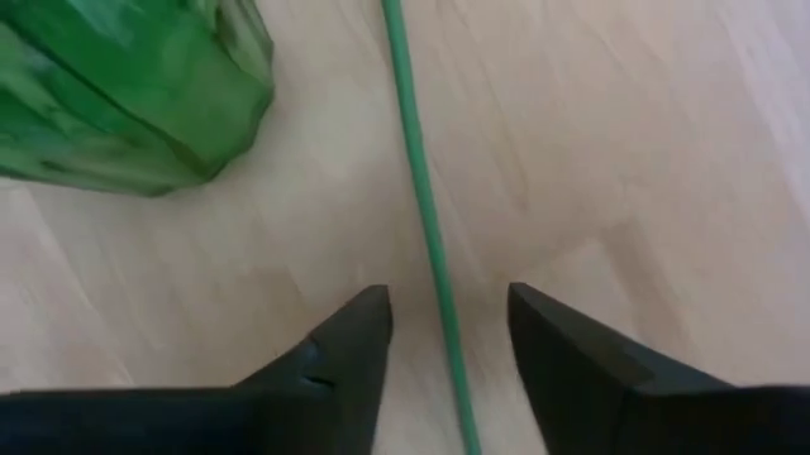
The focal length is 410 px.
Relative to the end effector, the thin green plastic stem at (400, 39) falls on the left.
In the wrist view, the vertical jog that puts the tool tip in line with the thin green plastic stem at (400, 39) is 6.3 centimetres up.
